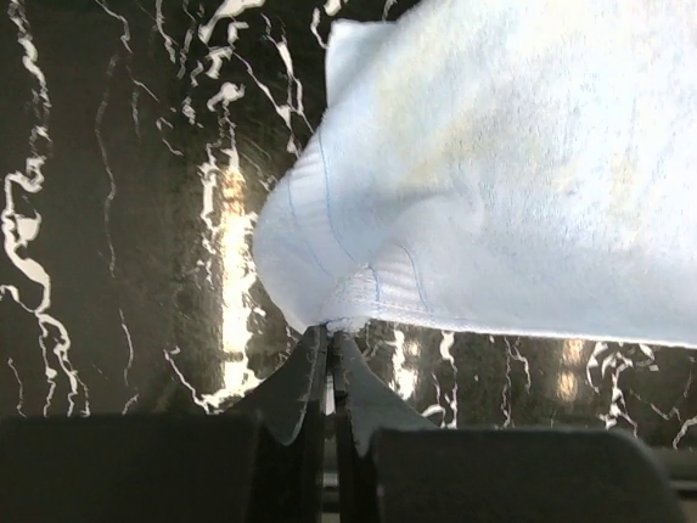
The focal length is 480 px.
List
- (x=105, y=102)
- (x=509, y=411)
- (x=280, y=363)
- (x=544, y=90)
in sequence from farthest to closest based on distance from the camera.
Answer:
(x=509, y=411)
(x=105, y=102)
(x=544, y=90)
(x=280, y=363)

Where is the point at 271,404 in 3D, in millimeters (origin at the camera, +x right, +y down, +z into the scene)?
(-14, 26, 87)

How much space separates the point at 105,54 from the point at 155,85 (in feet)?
0.105

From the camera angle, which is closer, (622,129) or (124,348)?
(622,129)

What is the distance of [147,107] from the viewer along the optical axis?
0.278 metres

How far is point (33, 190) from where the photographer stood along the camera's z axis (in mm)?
284

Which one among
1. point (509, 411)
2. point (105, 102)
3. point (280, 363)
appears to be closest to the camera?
point (280, 363)

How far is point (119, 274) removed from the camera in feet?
0.980

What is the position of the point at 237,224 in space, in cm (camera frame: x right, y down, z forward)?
(-6.9, -2.3, 29.6)

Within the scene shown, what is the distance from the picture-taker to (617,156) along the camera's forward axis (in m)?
0.249

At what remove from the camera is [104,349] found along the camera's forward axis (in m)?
0.309

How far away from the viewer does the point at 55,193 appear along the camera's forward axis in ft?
0.937

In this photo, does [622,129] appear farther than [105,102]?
No

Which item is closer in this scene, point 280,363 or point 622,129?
point 280,363

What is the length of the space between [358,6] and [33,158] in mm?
212

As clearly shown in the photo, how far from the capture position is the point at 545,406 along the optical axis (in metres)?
0.336

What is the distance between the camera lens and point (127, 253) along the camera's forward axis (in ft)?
0.972

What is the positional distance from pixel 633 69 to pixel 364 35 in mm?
141

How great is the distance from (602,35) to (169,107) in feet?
0.783

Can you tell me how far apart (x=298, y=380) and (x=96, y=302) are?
0.256 metres

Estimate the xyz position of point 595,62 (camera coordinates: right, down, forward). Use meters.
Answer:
(0.126, -0.101, 0.245)

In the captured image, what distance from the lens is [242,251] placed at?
0.300 meters

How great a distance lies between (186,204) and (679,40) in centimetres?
28.4
